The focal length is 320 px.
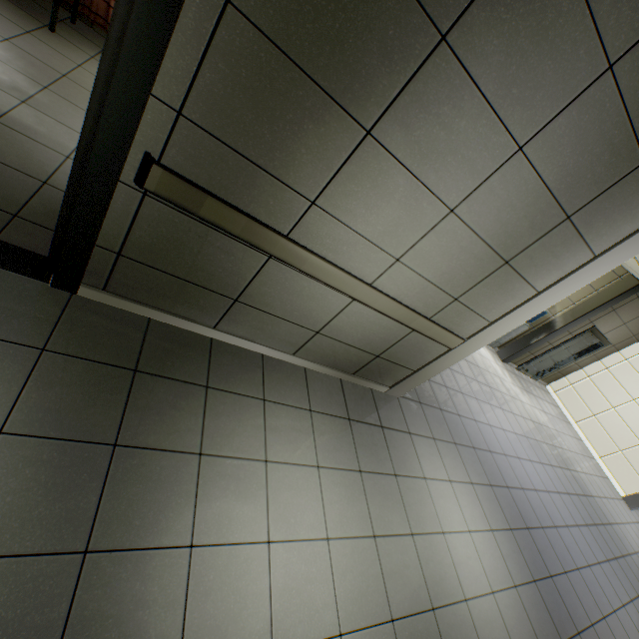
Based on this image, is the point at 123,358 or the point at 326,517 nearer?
the point at 123,358

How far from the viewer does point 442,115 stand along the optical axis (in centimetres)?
170

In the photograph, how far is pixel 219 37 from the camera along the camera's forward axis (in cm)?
135

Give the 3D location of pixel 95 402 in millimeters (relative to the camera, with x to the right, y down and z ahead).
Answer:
(-1322, 492, 1885)

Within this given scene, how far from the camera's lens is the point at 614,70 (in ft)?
5.44

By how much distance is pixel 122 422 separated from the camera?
1.91 m

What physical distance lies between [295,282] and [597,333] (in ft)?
30.8

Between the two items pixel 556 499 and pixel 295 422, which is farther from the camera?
pixel 556 499

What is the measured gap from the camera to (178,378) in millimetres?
2311

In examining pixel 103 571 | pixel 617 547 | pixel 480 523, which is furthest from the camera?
pixel 617 547

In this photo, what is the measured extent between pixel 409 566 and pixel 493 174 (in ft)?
9.95

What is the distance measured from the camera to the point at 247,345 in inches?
114

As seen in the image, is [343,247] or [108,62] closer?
[108,62]

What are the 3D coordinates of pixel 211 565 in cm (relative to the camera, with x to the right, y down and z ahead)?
(-60, 137, 177)

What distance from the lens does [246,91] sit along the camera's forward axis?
1.50 metres

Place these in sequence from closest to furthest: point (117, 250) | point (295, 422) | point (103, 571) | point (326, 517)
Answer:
point (103, 571) → point (117, 250) → point (326, 517) → point (295, 422)

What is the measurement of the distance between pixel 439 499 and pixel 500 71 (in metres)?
3.66

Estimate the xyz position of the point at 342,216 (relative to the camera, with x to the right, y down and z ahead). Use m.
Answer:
(0.15, -0.67, 2.07)

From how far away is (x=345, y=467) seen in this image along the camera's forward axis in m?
2.83

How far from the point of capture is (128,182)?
5.66ft

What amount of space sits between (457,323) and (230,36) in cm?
278

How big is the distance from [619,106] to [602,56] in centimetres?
35

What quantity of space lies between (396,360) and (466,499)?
6.16 ft
